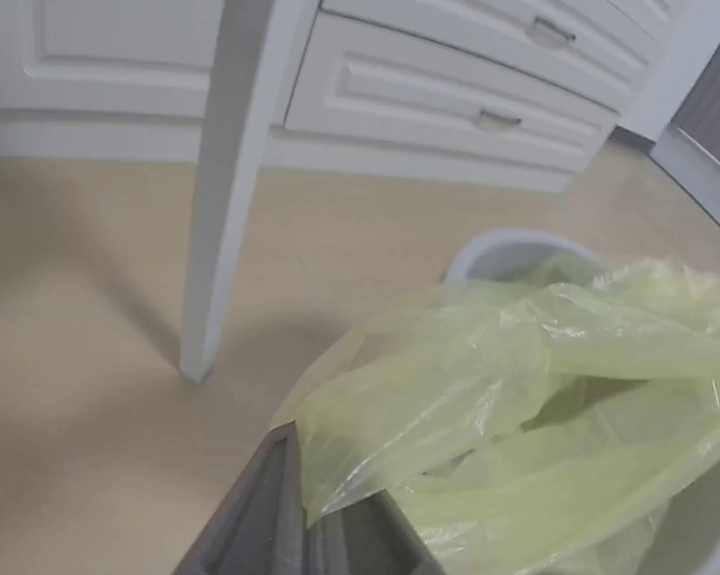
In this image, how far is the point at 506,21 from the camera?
506mm

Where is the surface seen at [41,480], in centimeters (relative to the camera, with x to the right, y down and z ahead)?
(-24.0, 16.2, 23.6)

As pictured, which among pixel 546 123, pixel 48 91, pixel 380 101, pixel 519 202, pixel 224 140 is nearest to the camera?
pixel 224 140

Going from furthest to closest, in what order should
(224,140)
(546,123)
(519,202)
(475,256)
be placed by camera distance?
(519,202), (546,123), (475,256), (224,140)

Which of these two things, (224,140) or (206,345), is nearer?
(224,140)

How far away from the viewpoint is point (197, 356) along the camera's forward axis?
0.309 meters

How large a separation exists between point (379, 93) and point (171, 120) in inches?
12.10

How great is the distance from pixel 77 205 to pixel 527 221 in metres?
0.818

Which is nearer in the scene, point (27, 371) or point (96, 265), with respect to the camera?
point (27, 371)

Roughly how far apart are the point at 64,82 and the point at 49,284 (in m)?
0.252

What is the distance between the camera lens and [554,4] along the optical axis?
19.84 inches

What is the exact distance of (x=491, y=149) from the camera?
2.423ft

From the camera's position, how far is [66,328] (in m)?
0.316

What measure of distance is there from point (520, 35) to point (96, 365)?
72.4 centimetres

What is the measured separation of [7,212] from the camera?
1.163 ft

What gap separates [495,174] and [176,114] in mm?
653

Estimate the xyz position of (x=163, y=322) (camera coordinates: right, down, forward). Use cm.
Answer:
(-19.5, 3.9, 36.7)

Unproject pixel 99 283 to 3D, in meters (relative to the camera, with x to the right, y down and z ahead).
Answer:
(-0.271, 0.002, 0.361)

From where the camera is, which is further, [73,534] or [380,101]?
[380,101]

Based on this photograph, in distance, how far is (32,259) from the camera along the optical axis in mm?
338

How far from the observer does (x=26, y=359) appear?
282 millimetres

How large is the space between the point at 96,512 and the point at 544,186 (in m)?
1.042

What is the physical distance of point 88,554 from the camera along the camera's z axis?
0.732ft
